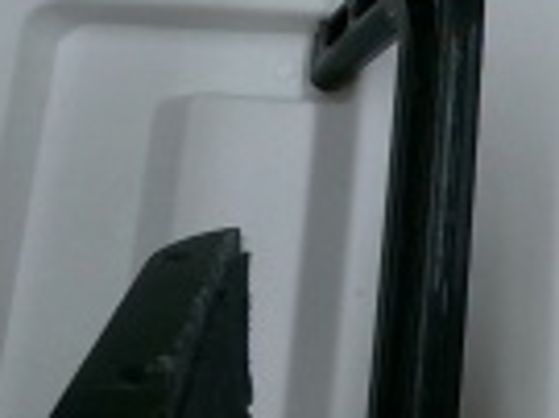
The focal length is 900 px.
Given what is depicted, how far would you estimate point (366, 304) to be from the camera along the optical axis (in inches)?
6.00

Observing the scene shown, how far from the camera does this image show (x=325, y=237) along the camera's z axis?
0.526 feet

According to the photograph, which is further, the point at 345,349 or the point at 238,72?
the point at 238,72

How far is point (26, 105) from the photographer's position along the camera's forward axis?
0.174m

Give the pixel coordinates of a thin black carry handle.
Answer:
[424, 345]

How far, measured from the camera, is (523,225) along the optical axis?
0.147 m

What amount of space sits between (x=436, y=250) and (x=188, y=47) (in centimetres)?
9.2

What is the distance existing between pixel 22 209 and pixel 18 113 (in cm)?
1.8

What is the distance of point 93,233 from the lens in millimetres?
168

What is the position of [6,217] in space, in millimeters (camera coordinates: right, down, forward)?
(-49, 2, 169)

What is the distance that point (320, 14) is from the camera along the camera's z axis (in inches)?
6.59

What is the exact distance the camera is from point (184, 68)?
173mm

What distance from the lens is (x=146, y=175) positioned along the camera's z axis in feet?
0.555

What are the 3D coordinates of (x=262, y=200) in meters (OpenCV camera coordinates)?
(-0.003, -0.001, 0.165)

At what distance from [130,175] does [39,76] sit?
0.088 ft

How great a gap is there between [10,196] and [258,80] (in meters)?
0.050
